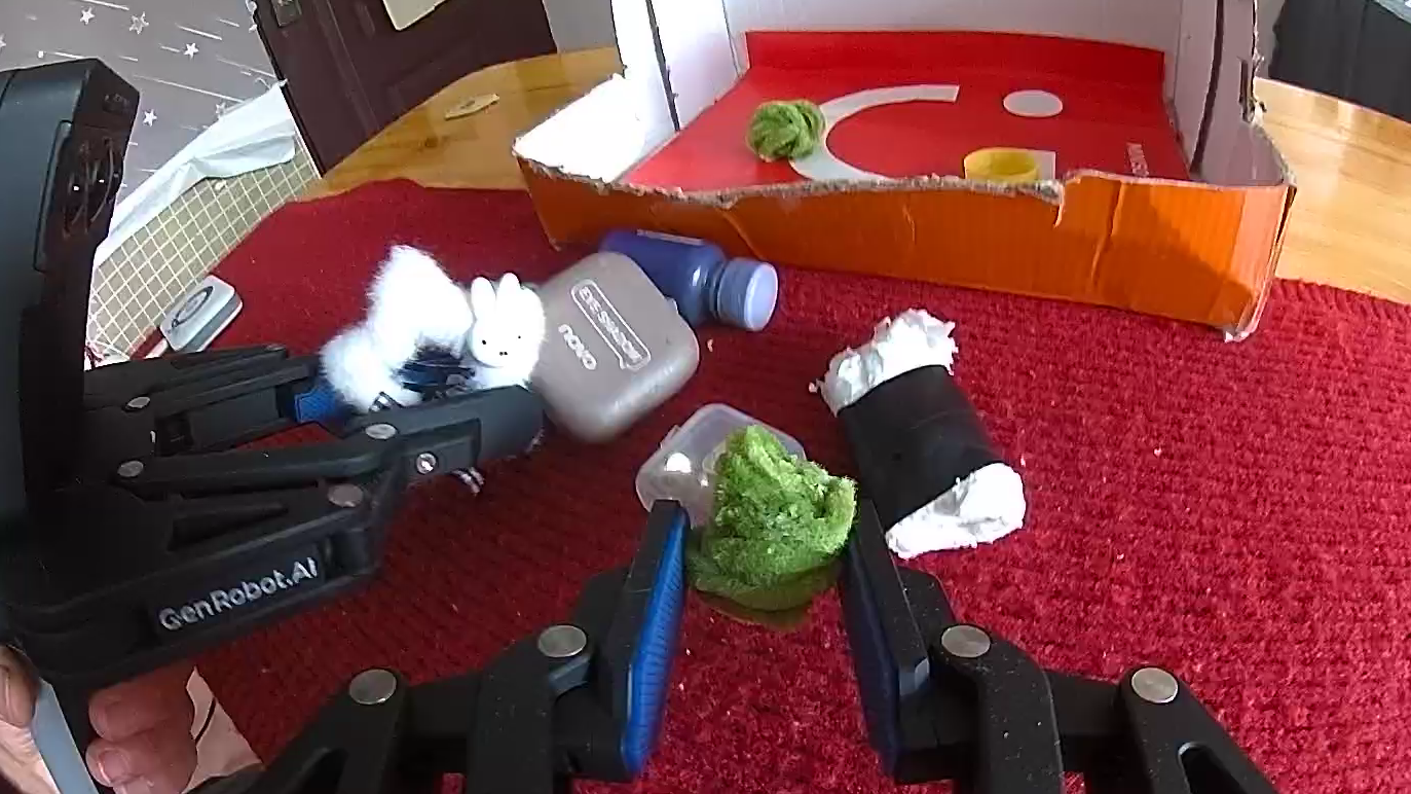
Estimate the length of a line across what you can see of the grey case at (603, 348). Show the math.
Actual size: about 4.6 cm
Endpoints: (553, 276), (648, 413)
Size in pixels = sqrt((648 - 553)^2 + (413 - 276)^2) = 167 px
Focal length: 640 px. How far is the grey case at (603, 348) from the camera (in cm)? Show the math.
Depth = focal length * actual size / size in pixels = 640 * 4.6 / 167 = 17.6 cm
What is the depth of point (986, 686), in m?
0.067
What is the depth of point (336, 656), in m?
0.135
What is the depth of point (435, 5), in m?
1.169
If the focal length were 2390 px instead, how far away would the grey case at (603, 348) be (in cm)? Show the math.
Depth = focal length * actual size / size in pixels = 2390 * 4.6 / 167 = 65.8 cm
